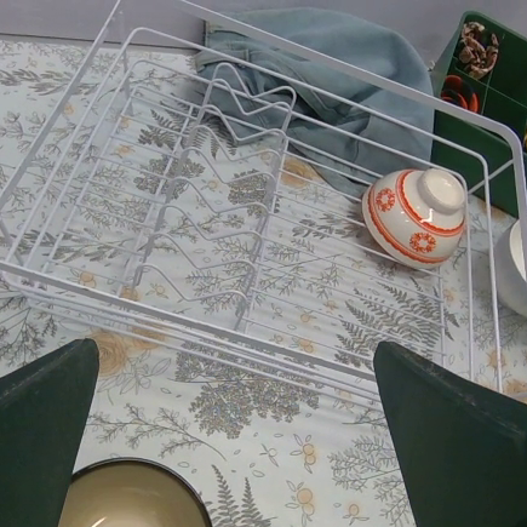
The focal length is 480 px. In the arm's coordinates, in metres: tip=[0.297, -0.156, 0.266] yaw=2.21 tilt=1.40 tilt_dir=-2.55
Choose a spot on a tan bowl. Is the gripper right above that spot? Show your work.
Tan bowl: pixel (135, 523)
Going straight down, the gripper lands at: (158, 460)
Offset right in the image ~ -0.006 m
Offset up in the image ~ -0.034 m
Image right, in the arm's axes = (cos(yaw), sin(yaw)) = (cos(2.21), sin(2.21)) = (-0.597, 0.803)
Image up, in the arm's axes = (-sin(yaw), cos(yaw)) = (-0.803, -0.597)
Move = offset right * image right + offset up * image up = -0.006 * (-0.597, 0.803) + (-0.034) * (-0.803, -0.597) = (0.031, 0.015) m
Target = tip + move = (0.297, -0.156) + (0.031, 0.015) = (0.328, -0.141) m
Distance to move = sqrt(0.031**2 + 0.015**2) = 0.034 m
Lined up (within 0.02 m)? 0.034 >= 0.02, so no
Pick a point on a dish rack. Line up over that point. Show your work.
Dish rack: pixel (196, 239)
Going straight down, the gripper lands at: (158, 460)
Offset right in the image ~ 0.026 m
Offset up in the image ~ 0.214 m
Image right, in the arm's axes = (cos(yaw), sin(yaw)) = (cos(2.21), sin(2.21)) = (-0.597, 0.803)
Image up, in the arm's axes = (-sin(yaw), cos(yaw)) = (-0.803, -0.597)
Move = offset right * image right + offset up * image up = 0.026 * (-0.597, 0.803) + 0.214 * (-0.803, -0.597) = (-0.187, -0.107) m
Target = tip + move = (0.297, -0.156) + (-0.187, -0.107) = (0.110, -0.263) m
Distance to move = sqrt((-0.187)**2 + (-0.107)**2) = 0.215 m
Lined up before the move (within 0.02 m)? 0.215 >= 0.02, so no
